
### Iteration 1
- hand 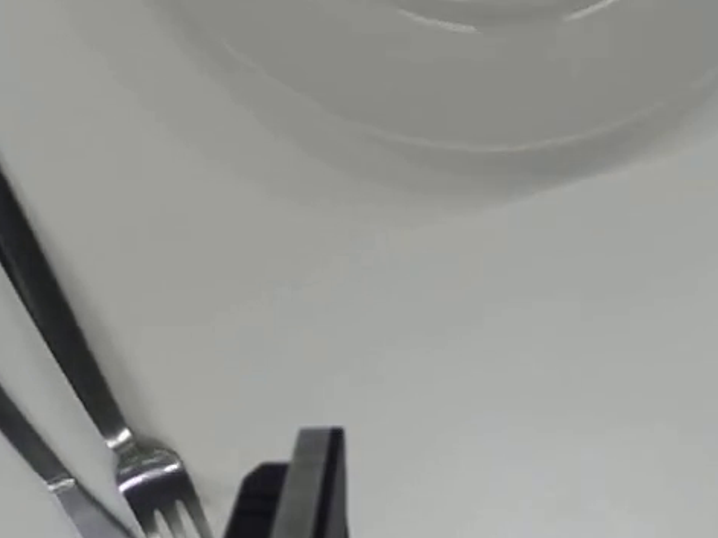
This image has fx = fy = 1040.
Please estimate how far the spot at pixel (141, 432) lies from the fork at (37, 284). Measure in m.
It comes to 0.066m.

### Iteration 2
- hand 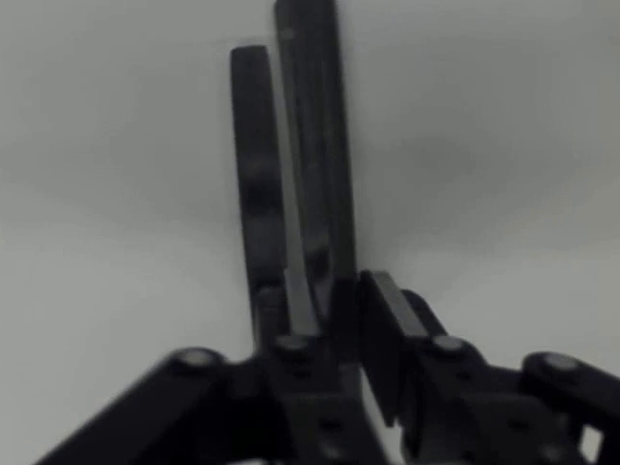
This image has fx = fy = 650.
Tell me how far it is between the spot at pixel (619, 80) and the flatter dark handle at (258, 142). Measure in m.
0.091m
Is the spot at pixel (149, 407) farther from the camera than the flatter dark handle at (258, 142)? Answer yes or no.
No.
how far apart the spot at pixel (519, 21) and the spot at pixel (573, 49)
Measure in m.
Around 0.015m.

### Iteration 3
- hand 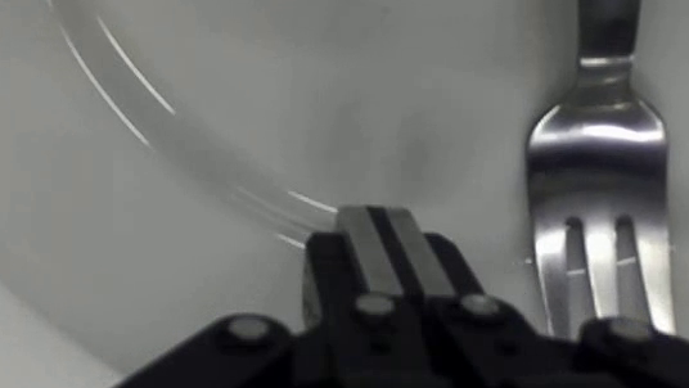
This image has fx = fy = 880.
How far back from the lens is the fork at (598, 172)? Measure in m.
Close to 0.182m.
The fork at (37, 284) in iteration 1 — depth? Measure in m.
It's roughly 0.361m from the lens.
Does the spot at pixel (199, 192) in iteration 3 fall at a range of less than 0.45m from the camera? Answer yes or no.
Yes.
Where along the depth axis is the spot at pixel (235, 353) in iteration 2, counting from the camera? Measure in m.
It's roughly 0.175m from the lens.
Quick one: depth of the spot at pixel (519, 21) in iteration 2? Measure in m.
Roughly 0.176m.
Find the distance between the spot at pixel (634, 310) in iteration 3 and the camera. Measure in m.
Approximately 0.190m.
